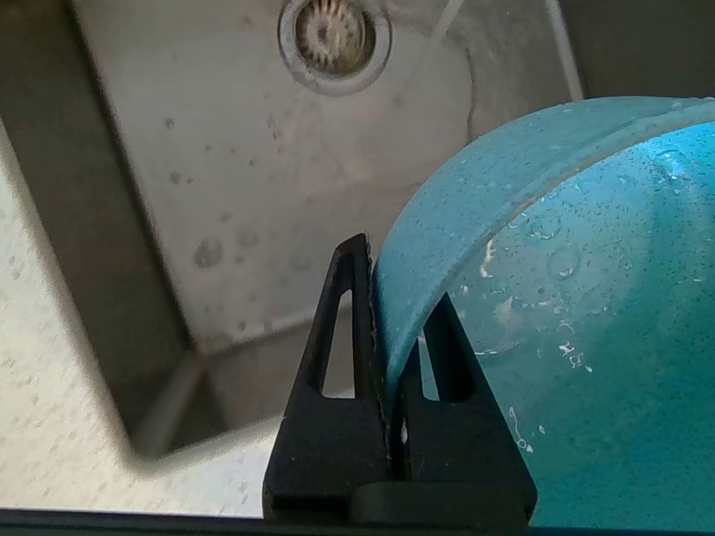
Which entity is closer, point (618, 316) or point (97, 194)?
point (618, 316)

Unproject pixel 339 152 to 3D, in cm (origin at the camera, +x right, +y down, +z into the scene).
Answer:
(-1.9, -12.4, 51.8)

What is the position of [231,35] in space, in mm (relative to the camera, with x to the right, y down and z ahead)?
(-132, -242, 496)

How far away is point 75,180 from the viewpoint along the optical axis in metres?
0.35

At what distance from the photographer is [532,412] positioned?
0.565 feet

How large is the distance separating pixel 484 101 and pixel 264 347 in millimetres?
357

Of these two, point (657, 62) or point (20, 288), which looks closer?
point (20, 288)

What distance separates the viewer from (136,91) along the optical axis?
47.8cm

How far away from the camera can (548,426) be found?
0.560 ft

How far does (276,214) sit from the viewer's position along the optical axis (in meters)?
0.51

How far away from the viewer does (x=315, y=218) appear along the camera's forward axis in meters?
0.51

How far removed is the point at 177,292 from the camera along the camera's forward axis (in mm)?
489

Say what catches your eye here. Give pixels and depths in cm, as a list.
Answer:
- drain [333,33]: 51.6 cm
- wet bowl [608,319]: 17.3 cm

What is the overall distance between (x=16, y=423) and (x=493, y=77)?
53.7 cm

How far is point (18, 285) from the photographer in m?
0.27

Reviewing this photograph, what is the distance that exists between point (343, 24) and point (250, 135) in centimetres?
15.7

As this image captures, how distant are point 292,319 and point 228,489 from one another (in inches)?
9.04

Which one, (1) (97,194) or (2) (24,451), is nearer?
(2) (24,451)
